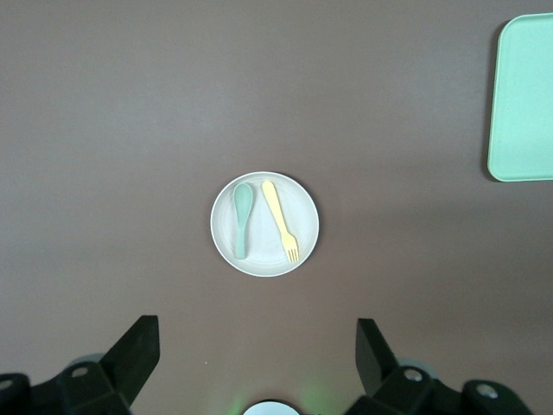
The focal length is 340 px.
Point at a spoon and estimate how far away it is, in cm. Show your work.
Location: (243, 190)
Edges: (243, 183), (243, 258)
Span in the image = 258 − 183 = 75 px
Physical span ≈ 14.5 cm
Depth = focal length × physical span / span in the image = 340 × 14.5 / 75 = 65.7 cm
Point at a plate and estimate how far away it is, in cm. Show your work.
Location: (265, 259)
Edges: (211, 223), (318, 223)
Span in the image = 318 − 211 = 107 px
Physical span ≈ 20.1 cm
Depth = focal length × physical span / span in the image = 340 × 20.1 / 107 = 63.9 cm
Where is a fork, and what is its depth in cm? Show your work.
Location: (289, 241)
Edges: (264, 181), (296, 261)
Span in the image = √((296 − 264)² + (261 − 181)²) = 86 px
Physical span ≈ 16.4 cm
Depth = focal length × physical span / span in the image = 340 × 16.4 / 86 = 64.8 cm
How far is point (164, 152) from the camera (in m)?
0.612
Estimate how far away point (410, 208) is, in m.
0.612
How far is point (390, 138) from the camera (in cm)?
58.8
